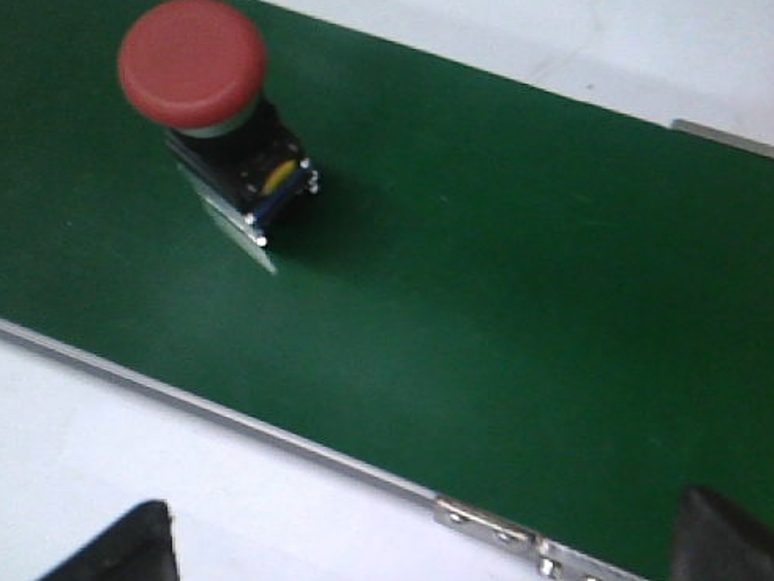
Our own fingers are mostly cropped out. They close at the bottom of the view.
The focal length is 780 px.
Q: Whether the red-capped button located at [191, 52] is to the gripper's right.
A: no
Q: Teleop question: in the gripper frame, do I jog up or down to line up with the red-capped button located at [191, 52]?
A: Move the gripper up.
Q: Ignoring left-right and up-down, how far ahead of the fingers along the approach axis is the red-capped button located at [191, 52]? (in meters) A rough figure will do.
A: About 0.10 m along the axis.
